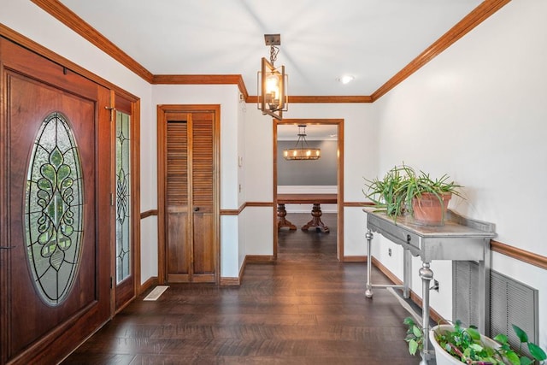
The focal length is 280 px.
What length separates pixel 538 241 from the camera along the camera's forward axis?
1542 mm

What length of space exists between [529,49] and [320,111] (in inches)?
107

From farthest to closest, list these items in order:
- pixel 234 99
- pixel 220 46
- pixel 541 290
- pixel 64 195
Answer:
pixel 234 99 > pixel 220 46 > pixel 64 195 > pixel 541 290

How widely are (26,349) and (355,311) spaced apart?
2.50 metres

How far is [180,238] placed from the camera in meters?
3.41

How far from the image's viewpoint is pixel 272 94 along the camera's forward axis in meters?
2.10

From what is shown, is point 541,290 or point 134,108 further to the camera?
point 134,108

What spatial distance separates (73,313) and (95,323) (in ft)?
0.95

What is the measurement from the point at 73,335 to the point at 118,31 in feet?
7.85

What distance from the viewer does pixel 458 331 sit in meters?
1.68

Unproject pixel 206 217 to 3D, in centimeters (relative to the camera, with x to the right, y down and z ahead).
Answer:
(-81, 42, 340)

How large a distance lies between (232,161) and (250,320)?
1721mm

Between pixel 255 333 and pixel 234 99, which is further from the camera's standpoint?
pixel 234 99

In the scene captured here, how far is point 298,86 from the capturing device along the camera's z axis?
12.1 feet

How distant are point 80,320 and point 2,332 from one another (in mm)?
638

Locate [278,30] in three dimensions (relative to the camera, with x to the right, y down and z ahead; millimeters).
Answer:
(37, -1207, 2234)

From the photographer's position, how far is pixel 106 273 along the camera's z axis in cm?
250

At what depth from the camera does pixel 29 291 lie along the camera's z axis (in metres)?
1.78

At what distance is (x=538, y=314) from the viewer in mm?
1536

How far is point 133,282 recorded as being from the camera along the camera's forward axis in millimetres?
2982

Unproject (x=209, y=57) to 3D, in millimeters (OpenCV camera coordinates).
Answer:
(-630, -1235, 2787)

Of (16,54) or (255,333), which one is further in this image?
(255,333)

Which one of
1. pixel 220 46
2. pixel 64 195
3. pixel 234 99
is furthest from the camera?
pixel 234 99
